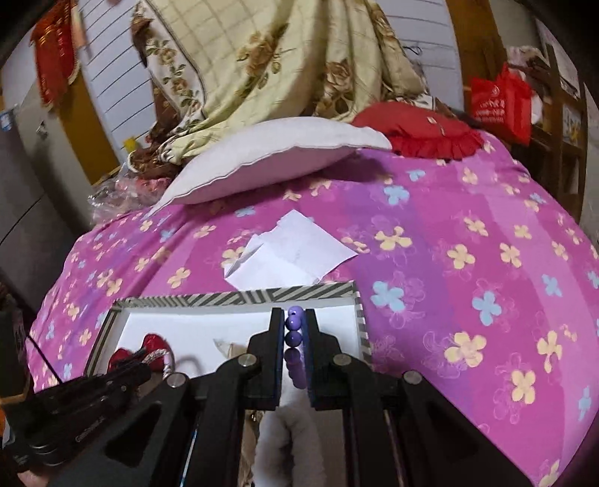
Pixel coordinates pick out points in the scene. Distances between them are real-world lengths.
Give me the direct distance from point (x=300, y=114) to point (x=437, y=111). 51.1 centimeters.
What is the Euclidean distance between point (x=156, y=350) and point (x=210, y=279)? 12.3 centimeters.
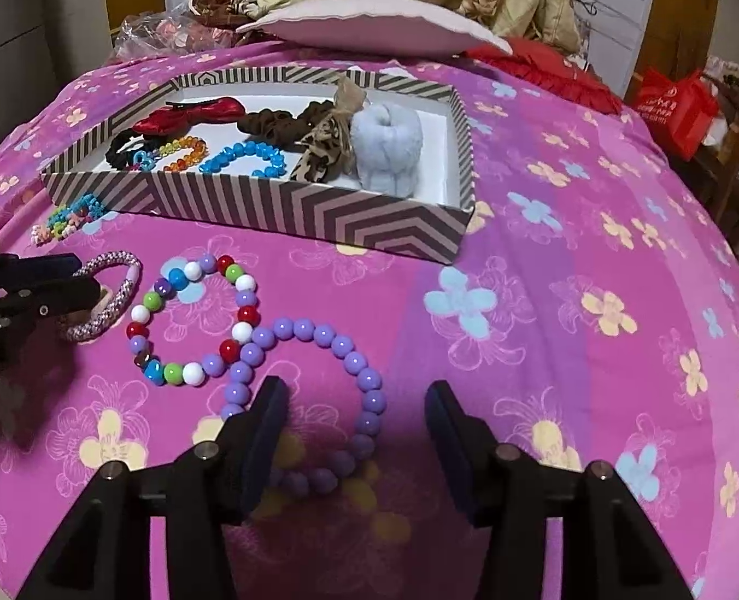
Give me the direct distance from point (x=610, y=341) to point (x=321, y=270). 16.8 centimeters.
What is the Euclidean distance between point (x=77, y=403) and point (x=248, y=304)? 10.0 centimeters.
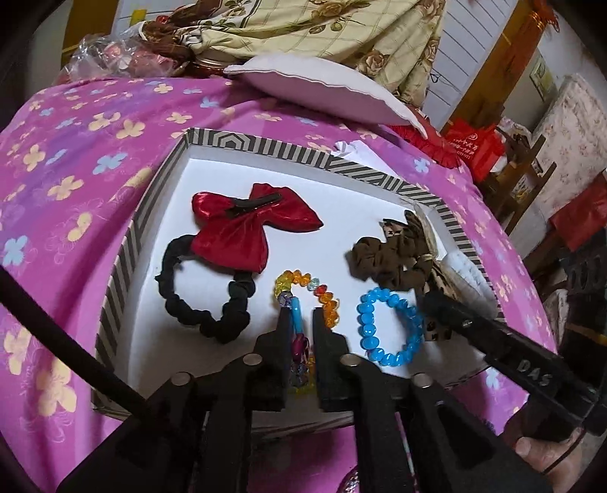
Give me the direct distance from point (x=385, y=369) to point (x=229, y=198). 16.5 centimeters.
What is the Euclidean distance between point (x=319, y=360) and point (x=331, y=365)? 0.5 centimeters.
